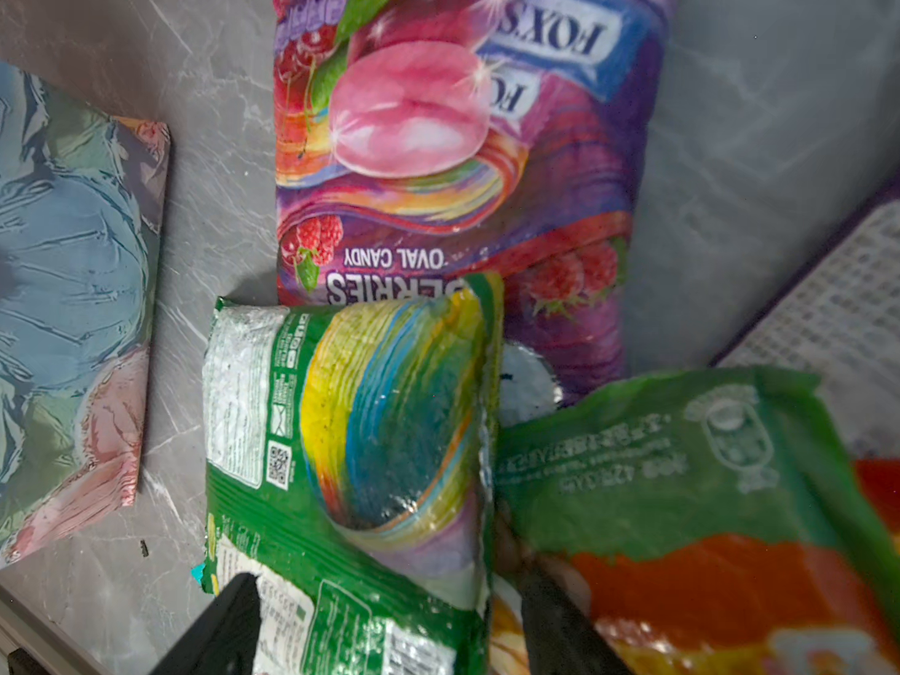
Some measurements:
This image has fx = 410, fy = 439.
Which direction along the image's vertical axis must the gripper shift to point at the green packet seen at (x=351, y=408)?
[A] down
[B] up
[B] up
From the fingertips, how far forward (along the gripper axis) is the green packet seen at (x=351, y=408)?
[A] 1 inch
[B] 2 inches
[A] 1 inch
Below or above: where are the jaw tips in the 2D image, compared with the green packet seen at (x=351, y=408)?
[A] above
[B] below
[B] below
